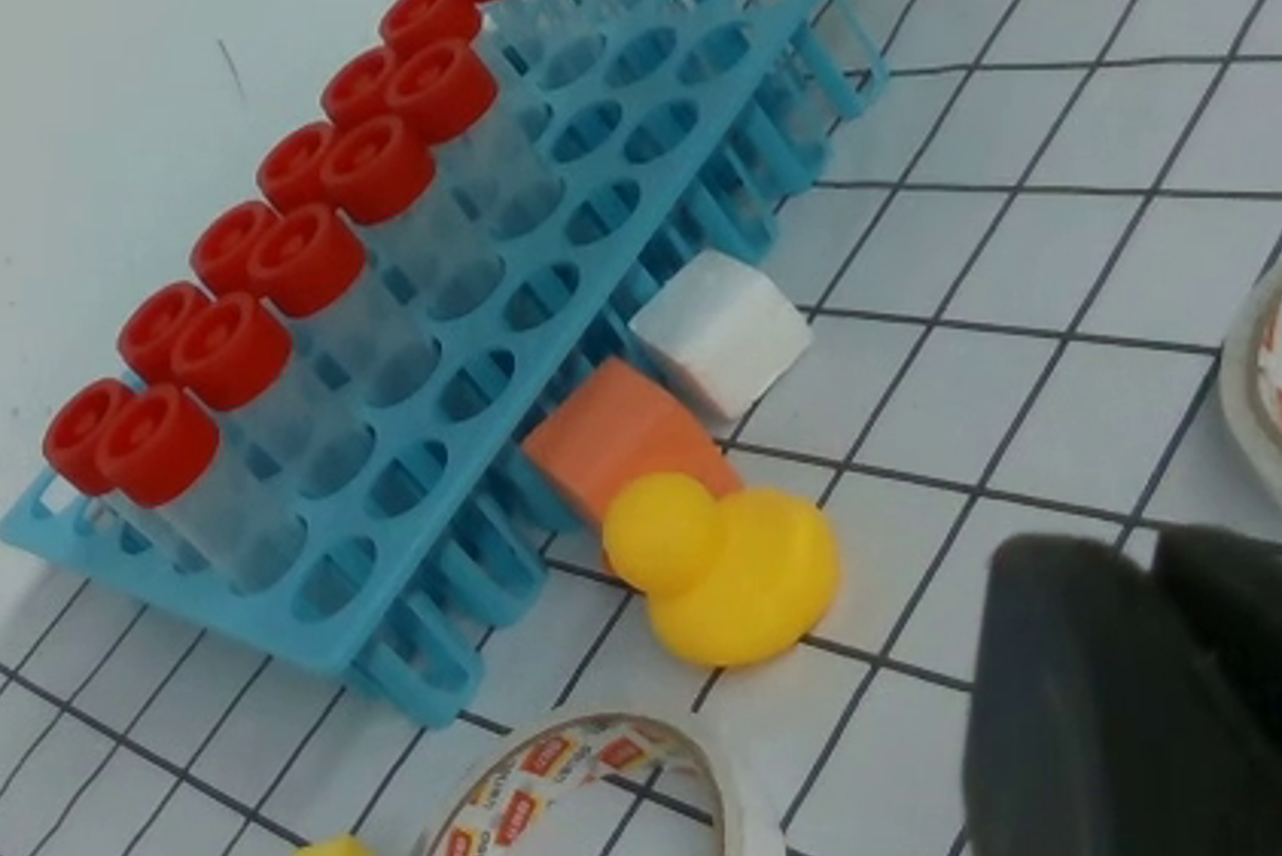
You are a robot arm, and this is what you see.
gripper aperture needed for the yellow duck at x=735, y=574? Use a full sentence.

The real-world width of the yellow duck at x=735, y=574 is close to 0.051 m.

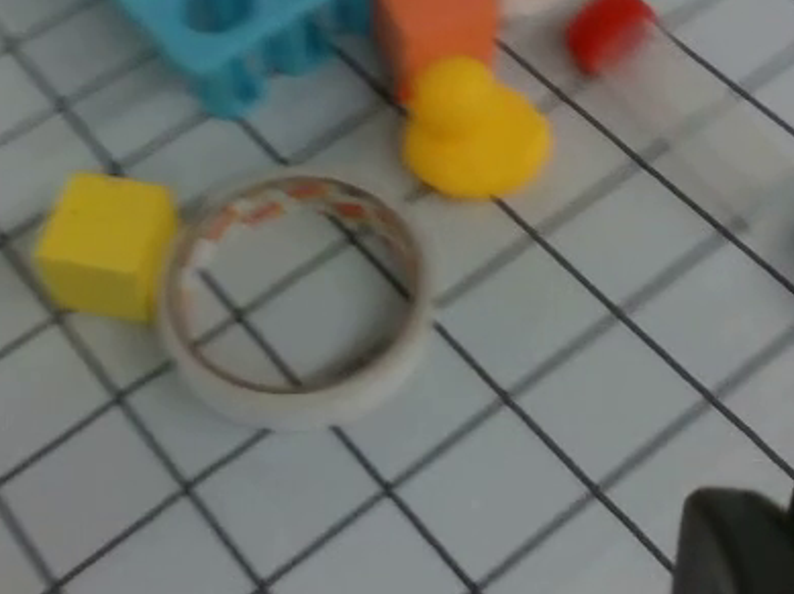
gripper aperture needed for the yellow cube? Use a full sentence.

The real-world width of the yellow cube is close to 0.039 m.

